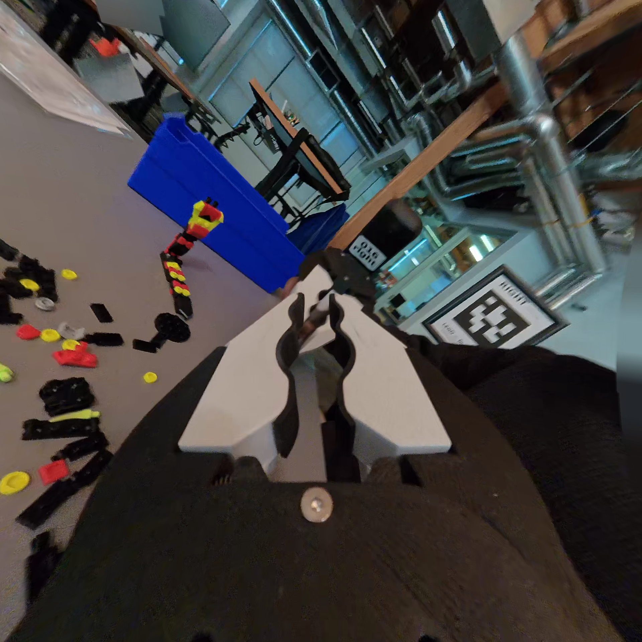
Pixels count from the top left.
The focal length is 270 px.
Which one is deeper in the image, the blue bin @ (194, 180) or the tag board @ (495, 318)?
The tag board.
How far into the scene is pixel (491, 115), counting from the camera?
252.0 cm.
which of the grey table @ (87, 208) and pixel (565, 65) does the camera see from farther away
Pixel (565, 65).
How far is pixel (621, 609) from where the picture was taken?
16.9 cm.
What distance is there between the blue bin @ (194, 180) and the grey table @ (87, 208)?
14.8 cm.
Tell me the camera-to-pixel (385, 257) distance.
29.6 cm.
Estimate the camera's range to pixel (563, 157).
202.3 cm.
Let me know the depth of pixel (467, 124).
253.3 cm.
